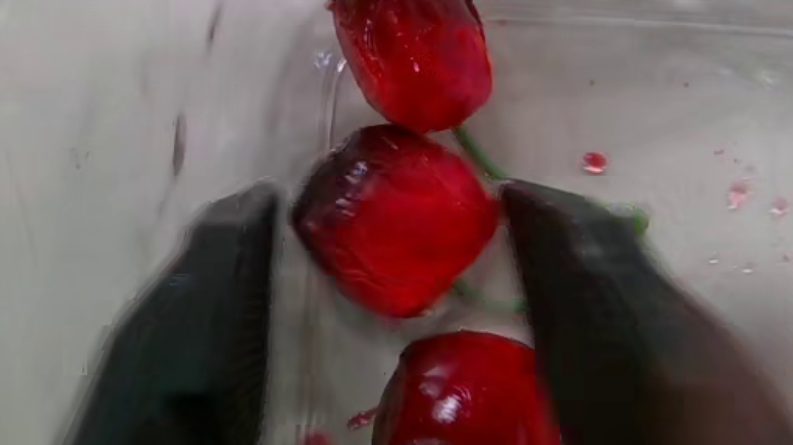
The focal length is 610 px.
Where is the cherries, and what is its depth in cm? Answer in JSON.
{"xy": [394, 217], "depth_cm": 9.1}
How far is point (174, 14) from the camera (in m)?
0.12
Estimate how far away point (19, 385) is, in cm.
11.4
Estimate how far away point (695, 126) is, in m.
0.11
